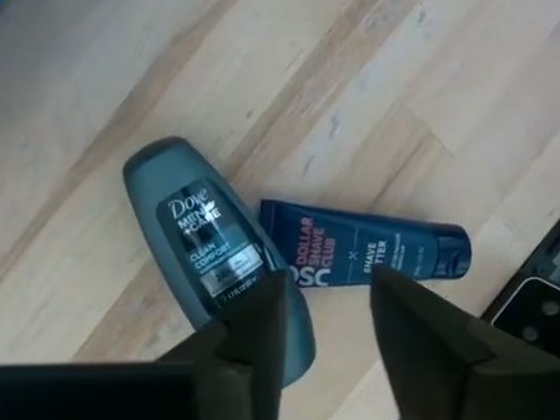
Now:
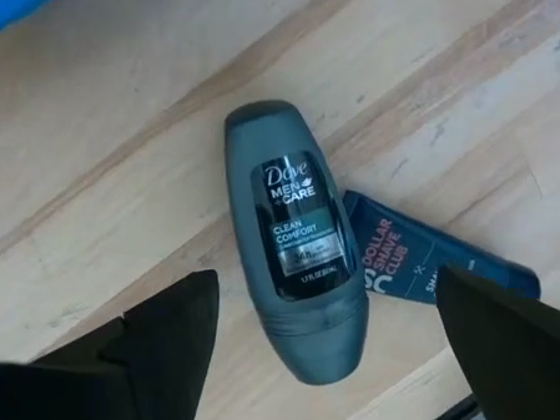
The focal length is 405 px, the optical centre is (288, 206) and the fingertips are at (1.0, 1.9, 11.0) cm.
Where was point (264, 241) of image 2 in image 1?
[184, 270]
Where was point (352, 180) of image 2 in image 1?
[265, 189]
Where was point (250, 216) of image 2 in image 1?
[166, 251]
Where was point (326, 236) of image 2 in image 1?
[241, 250]
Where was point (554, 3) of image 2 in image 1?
out of view
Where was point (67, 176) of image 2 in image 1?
out of view
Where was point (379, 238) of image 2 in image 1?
[306, 236]
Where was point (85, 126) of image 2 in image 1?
out of view
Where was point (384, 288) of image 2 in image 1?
[326, 280]
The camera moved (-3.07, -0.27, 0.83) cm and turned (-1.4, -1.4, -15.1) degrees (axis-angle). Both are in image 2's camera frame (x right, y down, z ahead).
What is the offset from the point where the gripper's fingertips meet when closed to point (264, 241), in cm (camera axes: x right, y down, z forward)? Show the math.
Same point in image 1: (184, 270)
Lens distortion: small
Corrected for the turn = (184, 270) rotated by (1.4, 1.4, 15.1) degrees = (183, 232)
Shift in x = 183 − 264 = -81 px
Pixels from centre = 183 − 288 = -105 px
Depth = (focal length × move right − pixels from centre × move ahead) / shift = (405 × (-3.07) − (-105) × 0.83) / (-81) = (-1243.35 − (-87.15)) / (-81) = -1156.2 / (-81) = 14.3 cm
Right of the camera = (x − centre x) × depth / focal length = (264 − 288) × 14.3 / 405 = -0.8 cm
Down from the camera = (y − centre y) × depth / focal length = (241 − 206) × 14.3 / 405 = 1.2 cm
From the fingertips = (right, down, depth) − fingertips = (-0.8, 1.2, 14.3) − (1.0, 1.9, 11.0) = (-1.8, -0.7, 3.3) cm
If I closed now, would that point be between the fingertips? no
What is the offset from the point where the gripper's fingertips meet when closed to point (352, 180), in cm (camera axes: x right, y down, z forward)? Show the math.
Same point in image 1: (265, 189)
Lens distortion: small
Corrected for the turn = (265, 189) rotated by (1.4, 1.4, 15.1) degrees = (281, 175)
Shift in x = 281 − 352 = -71 px
Pixels from centre = 281 − 288 = -7 px
Depth = (focal length × move right − pixels from centre × move ahead) / shift = (405 × (-3.07) − (-7) × 0.83) / (-71) = (-1243.35 − (-5.81)) / (-71) = -1237.54 / (-71) = 17.4 cm
Right of the camera = (x − centre x) × depth / focal length = (352 − 288) × 17.4 / 405 = 2.7 cm
Down from the camera = (y − centre y) × depth / focal length = (180 − 206) × 17.4 / 405 = -1.1 cm
From the fingertips = (right, down, depth) − fingertips = (2.7, -1.1, 17.4) − (1.0, 1.9, 11.0) = (1.7, -3.0, 6.4) cm
If I closed now, would that point be between the fingertips? no
